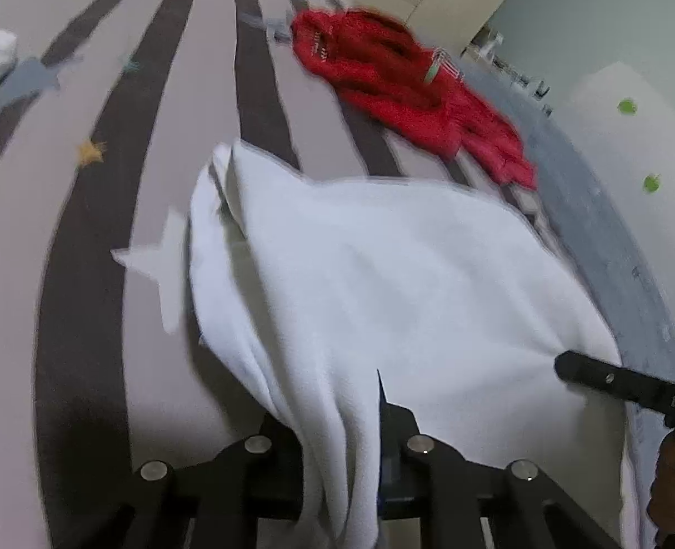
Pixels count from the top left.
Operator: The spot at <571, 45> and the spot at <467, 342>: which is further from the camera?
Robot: the spot at <571, 45>
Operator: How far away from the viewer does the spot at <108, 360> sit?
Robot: 115 millimetres
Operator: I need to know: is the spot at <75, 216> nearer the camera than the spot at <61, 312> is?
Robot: nope
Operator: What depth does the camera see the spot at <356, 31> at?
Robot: 313 millimetres
